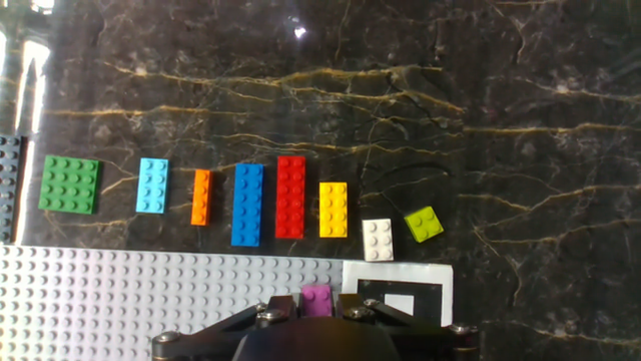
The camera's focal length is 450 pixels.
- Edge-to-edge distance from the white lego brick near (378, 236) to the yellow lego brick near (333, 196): 1.0 cm
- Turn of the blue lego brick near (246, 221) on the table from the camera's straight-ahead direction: 0°
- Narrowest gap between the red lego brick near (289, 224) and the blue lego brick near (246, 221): 0.8 cm
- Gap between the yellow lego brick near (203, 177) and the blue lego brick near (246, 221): 1.4 cm
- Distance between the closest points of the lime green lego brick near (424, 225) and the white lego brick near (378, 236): 0.9 cm
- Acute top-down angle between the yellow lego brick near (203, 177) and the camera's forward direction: 1°
